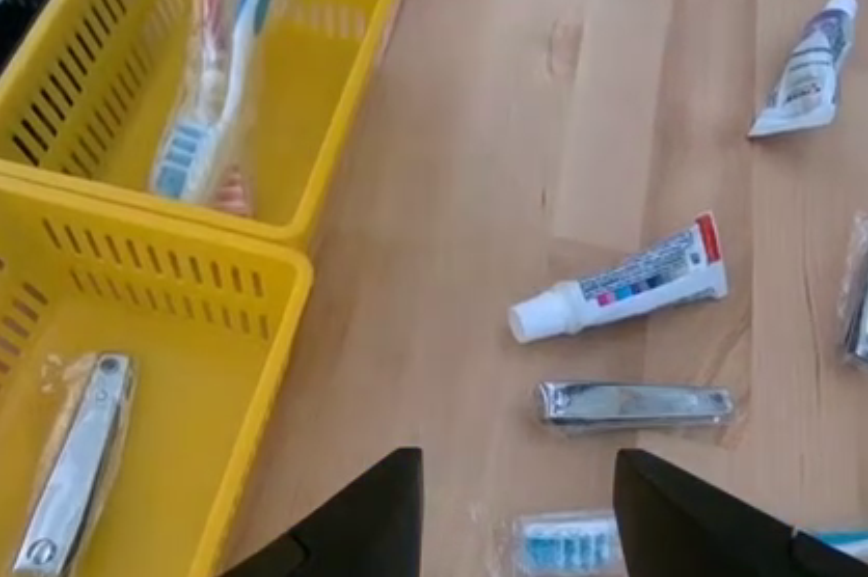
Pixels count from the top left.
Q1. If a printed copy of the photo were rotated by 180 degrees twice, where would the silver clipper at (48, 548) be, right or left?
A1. left

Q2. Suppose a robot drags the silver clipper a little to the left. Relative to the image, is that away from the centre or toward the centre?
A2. away from the centre

